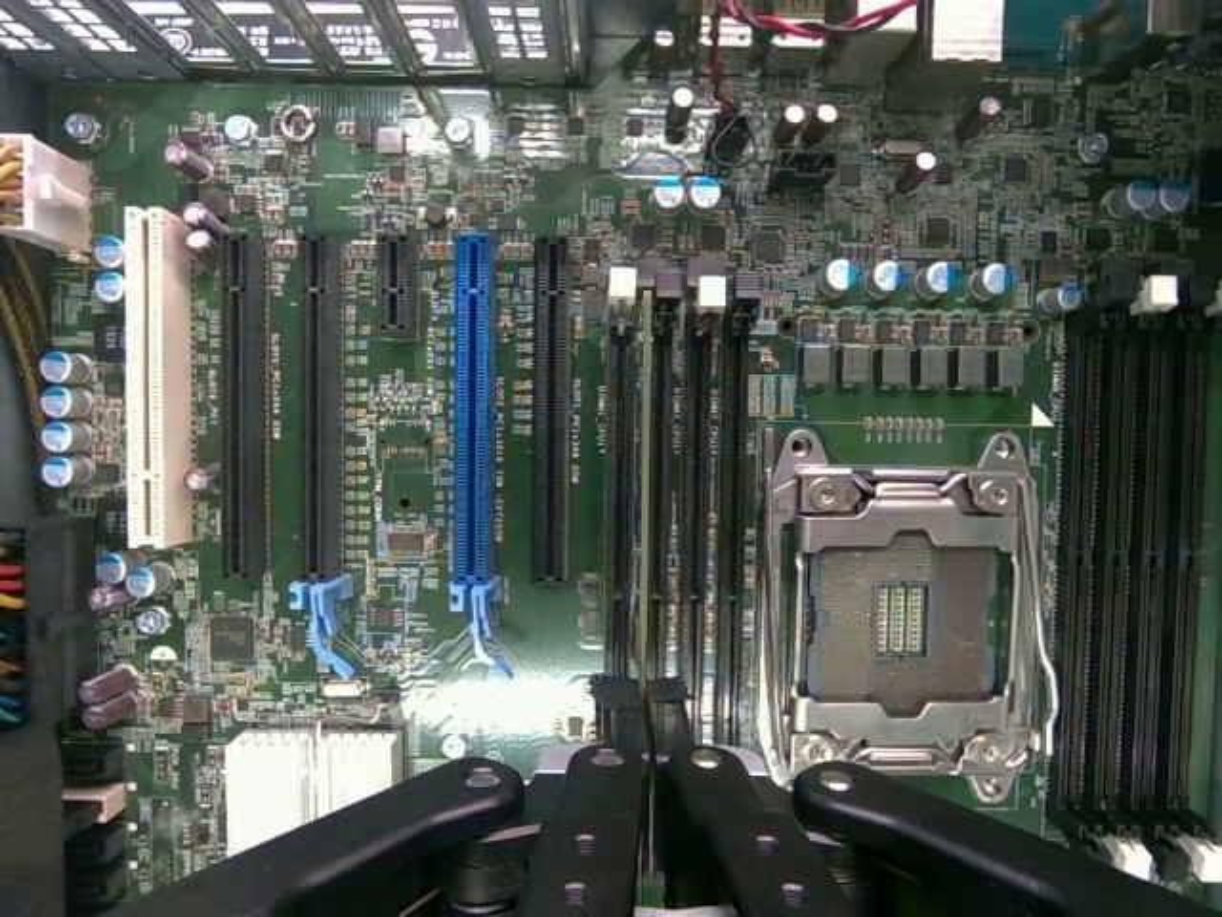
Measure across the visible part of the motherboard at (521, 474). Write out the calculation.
Actual span ≈ 31.1 cm
Edge pixels: (56, 489), (1199, 454)
Apparent span = √((1199 - 56)² + (489 - 454)²) = 1144 px
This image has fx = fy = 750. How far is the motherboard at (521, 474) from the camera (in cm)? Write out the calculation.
Distance = focal length · actual span / apparent span = 750 · 31.1 / 1144 = 20.4 cm
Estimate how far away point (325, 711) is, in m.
0.206
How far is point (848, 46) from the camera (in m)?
0.183
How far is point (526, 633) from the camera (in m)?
0.206
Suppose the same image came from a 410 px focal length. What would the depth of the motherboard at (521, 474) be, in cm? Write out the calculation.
Distance = focal length · actual span / apparent span = 410 · 31.1 / 1144 = 11.1 cm
